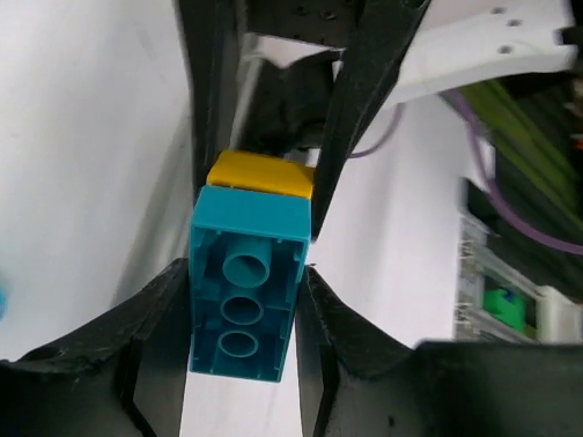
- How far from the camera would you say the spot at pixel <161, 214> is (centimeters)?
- Roughly 47.7 cm from the viewpoint.
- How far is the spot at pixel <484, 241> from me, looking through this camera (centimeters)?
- Its depth is about 89.7 cm.
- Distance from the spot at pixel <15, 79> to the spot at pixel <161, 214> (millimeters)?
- roughly 185 mm
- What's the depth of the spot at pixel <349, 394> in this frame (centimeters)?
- Its depth is about 6.1 cm.
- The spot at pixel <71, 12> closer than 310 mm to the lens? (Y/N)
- N
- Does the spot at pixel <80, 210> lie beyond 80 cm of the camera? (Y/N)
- N
